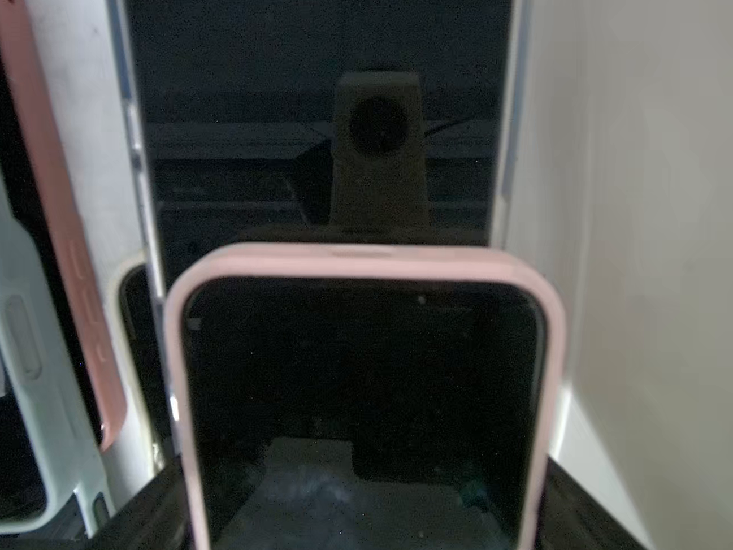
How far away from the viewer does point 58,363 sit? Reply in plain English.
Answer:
11 centimetres from the camera.
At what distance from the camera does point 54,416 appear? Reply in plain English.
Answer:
It's 10 centimetres away.
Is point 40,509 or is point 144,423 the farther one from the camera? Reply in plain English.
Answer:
point 144,423
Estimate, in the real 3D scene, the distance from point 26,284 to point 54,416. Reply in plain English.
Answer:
Roughly 3 centimetres in a straight line.
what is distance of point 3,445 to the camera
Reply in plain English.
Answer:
Somewhere near 11 centimetres.
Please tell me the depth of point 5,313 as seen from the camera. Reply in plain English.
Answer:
It's about 9 centimetres away.
